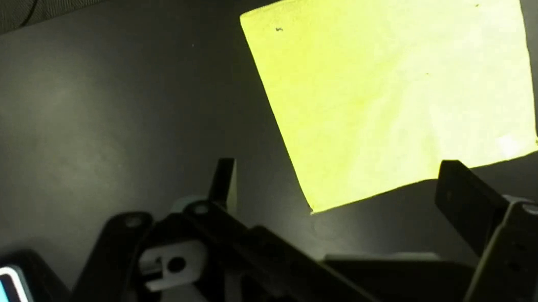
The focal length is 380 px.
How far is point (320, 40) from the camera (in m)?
0.51
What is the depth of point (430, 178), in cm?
58.0
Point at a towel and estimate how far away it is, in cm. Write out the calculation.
Location: (394, 72)
Endpoints: (275, 117), (526, 40)
Span in pixels = √((526 - 275)² + (117 - 40)²) = 263 px
Physical span ≈ 36.1 cm
Depth = focal length · physical span / span in pixels = 380 · 36.1 / 263 = 52.2 cm
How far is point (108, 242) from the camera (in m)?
0.10
